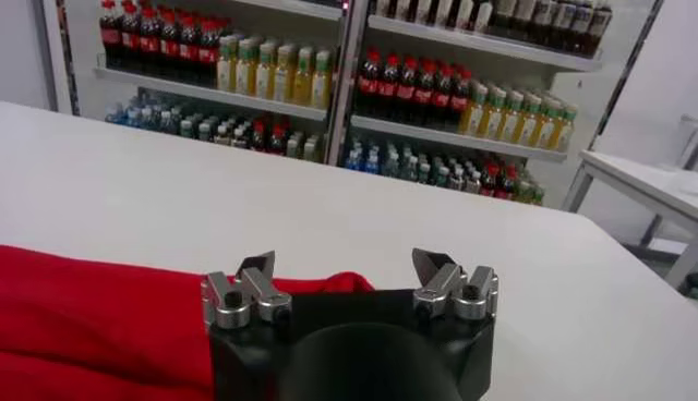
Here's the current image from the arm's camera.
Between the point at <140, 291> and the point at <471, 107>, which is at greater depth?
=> point at <471, 107>
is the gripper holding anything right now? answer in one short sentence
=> no, the jaws are open with nothing between them.
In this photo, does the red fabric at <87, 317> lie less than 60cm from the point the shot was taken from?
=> yes
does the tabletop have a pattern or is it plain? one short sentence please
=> the tabletop is plain, with no pattern on it.
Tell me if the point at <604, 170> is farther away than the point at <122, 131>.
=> yes
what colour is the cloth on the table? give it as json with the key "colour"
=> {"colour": "red"}
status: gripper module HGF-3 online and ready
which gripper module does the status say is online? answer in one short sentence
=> the module online is HGF-3.
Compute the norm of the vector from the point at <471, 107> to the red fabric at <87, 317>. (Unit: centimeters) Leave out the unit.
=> 138.9
